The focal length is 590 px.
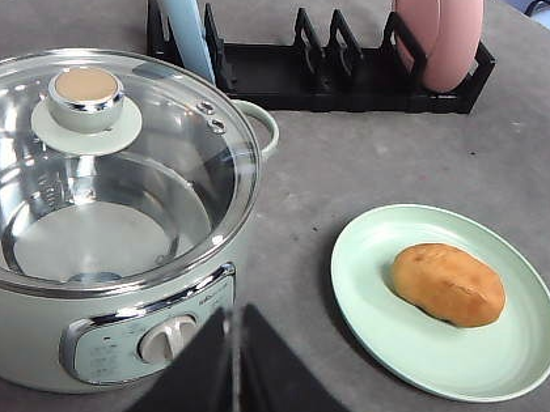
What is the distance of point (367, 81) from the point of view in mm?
769

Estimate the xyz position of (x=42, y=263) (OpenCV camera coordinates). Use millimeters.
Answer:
(-183, 45, 462)

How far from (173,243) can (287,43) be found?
0.42 m

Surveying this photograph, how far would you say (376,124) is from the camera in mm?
724

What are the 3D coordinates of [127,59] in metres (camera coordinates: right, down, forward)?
(-0.123, -0.123, 0.488)

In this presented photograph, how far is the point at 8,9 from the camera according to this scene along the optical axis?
753 mm

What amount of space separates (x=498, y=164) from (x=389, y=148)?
5.15 inches

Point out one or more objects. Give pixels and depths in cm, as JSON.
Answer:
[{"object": "black dish rack", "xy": [331, 83], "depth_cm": 72.7}, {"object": "steamer", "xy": [4, 297], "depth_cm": 33.6}, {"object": "potato", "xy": [448, 283], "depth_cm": 51.1}, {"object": "pink plate", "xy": [440, 4], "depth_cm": 64.9}, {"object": "green plate", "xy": [423, 344], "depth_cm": 52.0}]

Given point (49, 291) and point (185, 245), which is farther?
point (185, 245)

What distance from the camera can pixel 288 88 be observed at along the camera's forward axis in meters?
0.73

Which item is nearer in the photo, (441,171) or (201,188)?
(201,188)

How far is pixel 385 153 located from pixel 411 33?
0.533 ft

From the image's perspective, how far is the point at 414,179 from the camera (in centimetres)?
66.8

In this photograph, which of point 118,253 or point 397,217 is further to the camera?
point 397,217

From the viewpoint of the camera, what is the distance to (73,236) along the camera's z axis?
0.48 meters

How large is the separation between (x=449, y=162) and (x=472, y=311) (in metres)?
0.23

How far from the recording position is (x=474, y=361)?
20.38 inches

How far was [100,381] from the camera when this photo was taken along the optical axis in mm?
385
